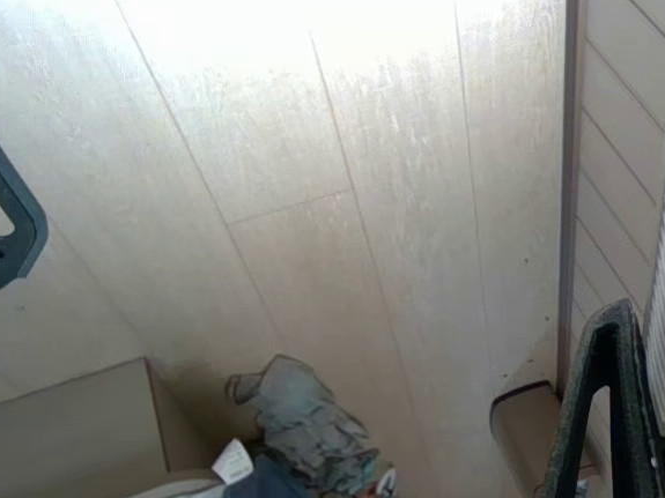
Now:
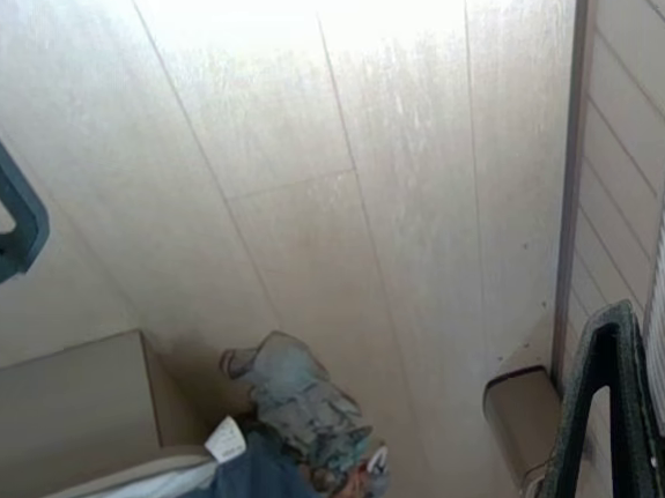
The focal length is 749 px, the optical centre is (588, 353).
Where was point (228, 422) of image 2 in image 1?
[235, 444]
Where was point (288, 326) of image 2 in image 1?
[292, 349]
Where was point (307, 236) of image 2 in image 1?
[308, 257]
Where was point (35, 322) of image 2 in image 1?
[40, 353]
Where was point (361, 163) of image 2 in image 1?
[359, 182]
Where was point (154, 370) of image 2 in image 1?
[160, 397]
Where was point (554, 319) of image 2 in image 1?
[557, 333]
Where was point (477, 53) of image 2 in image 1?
[470, 69]
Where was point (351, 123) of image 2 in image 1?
[348, 142]
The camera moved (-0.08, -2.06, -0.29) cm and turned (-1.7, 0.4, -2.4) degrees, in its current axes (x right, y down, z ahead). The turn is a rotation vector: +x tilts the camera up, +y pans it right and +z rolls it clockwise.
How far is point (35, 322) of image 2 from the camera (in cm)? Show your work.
Match in image 1: (40, 353)
Lens distortion: too large to triangulate
Depth by eye ≈ 111.2 cm
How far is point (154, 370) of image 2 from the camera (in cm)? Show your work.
Match in image 1: (160, 397)
Lens distortion: small
Without the rotation = (160, 397) rotated by (1.7, -0.4, 2.4) degrees = (152, 357)
Disparity in y = 357 - 370 = -13 px
Pixels from centre = 357 - 353 = 4 px
Depth = (focal length · move down - pixels from centre · move ahead) / disparity = (749 · (-2.06) - 4 · (-0.29)) / (-13) = (-1542.94 - (-1.16)) / (-13) = -1541.78 / (-13) = 118.6 cm
